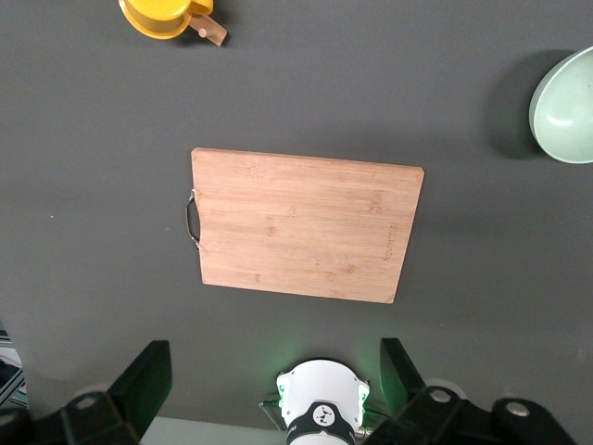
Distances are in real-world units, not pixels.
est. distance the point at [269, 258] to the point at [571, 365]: 59 cm
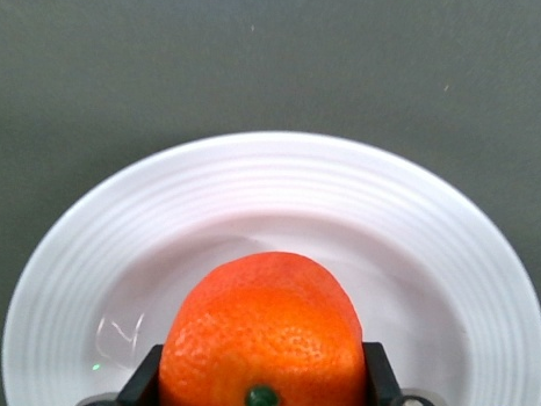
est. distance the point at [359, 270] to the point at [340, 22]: 10 cm
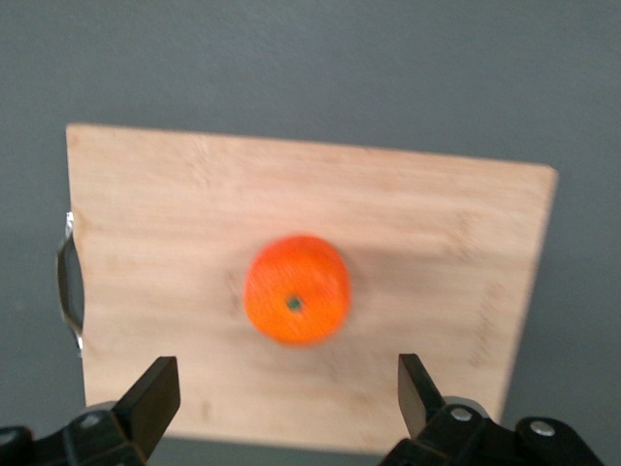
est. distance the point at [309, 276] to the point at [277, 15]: 17 cm
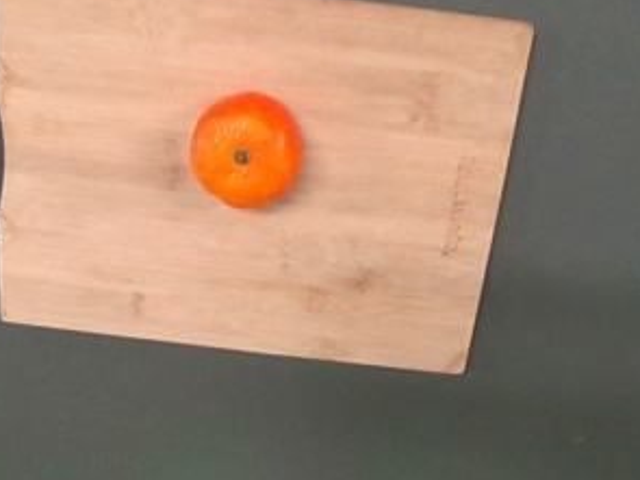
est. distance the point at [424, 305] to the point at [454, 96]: 14 cm
